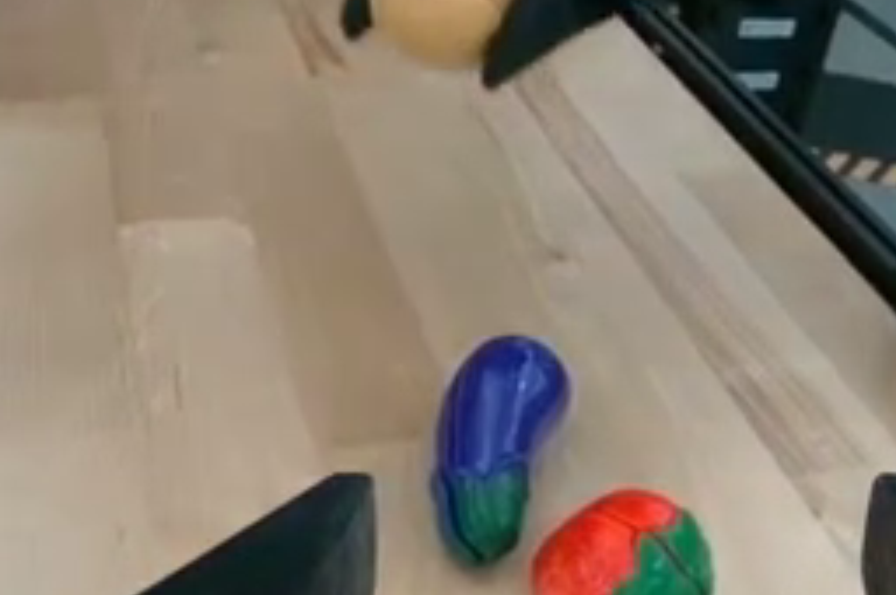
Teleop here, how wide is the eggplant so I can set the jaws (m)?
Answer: 0.028 metres.
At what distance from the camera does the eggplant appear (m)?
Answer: 0.323 metres.
